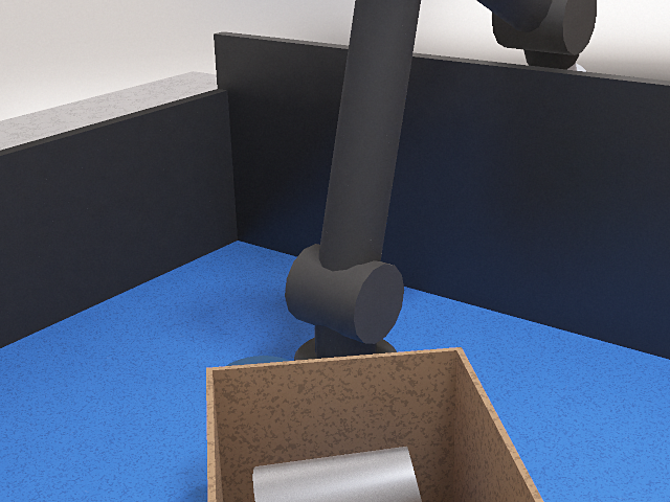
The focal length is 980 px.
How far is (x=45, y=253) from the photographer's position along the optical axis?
3.862 feet

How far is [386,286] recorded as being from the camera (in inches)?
39.29

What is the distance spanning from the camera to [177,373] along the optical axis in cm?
108.7

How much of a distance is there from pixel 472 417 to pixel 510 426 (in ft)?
0.852

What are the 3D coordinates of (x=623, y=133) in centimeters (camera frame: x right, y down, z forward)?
(30.6, -12.5, 104.1)

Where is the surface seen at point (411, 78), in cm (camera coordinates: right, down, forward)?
(9.3, -20.7, 118.0)

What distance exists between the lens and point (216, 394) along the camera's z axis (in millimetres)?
753

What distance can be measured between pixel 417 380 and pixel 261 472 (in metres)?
0.176

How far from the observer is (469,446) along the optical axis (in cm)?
74.6

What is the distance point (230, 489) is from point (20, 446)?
11.21 inches

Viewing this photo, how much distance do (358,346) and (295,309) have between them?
0.076 metres

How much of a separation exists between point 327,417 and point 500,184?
47.7 centimetres

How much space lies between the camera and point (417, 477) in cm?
80.6

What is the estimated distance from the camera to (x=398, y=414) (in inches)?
30.75

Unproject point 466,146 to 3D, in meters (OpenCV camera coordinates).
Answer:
(0.156, -0.124, 1.164)

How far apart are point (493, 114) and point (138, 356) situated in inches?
19.50

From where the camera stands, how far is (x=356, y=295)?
96.3cm

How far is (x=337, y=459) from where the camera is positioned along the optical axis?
647 millimetres
